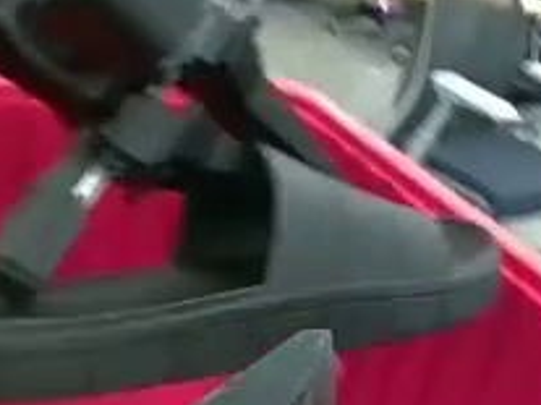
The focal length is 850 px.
point column 529, row 171 distance from lens - 2.281 m
far object point column 346, row 19 vs point column 231, row 181 - point column 346, row 19
camera range to point column 56, row 192 - 0.289 m
point column 526, row 171 vs point column 233, row 108 depth delta - 1.944 m
point column 286, row 137 depth (from camera) - 0.344 m
true distance point column 231, row 181 to point column 529, row 171 - 2.085 m
